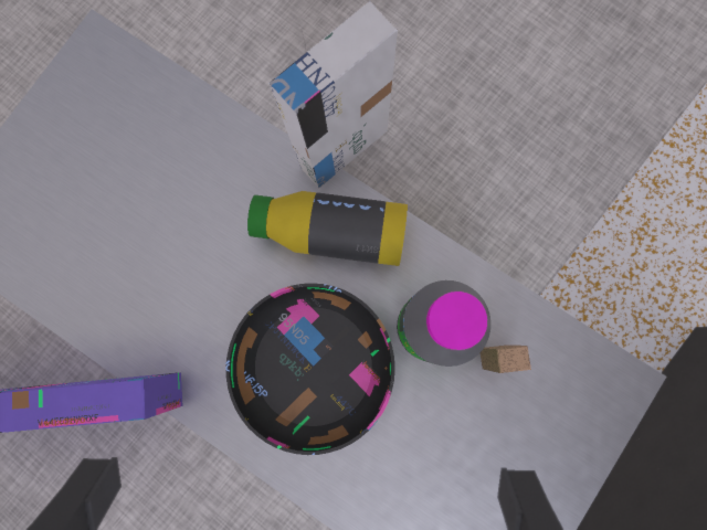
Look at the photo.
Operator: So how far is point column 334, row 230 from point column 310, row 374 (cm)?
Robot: Approx. 10.6 centimeters.
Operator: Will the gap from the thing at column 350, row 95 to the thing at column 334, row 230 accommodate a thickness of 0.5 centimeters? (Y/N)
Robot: Y.
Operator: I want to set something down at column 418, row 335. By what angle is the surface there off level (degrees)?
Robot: Approx. 64 degrees.
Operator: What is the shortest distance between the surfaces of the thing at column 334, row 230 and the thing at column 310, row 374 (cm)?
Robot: Approx. 2.0 centimeters.
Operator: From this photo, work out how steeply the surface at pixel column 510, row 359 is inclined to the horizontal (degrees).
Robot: Approx. 0 degrees.
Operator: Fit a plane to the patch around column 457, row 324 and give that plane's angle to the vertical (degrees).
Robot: Approx. 90 degrees.
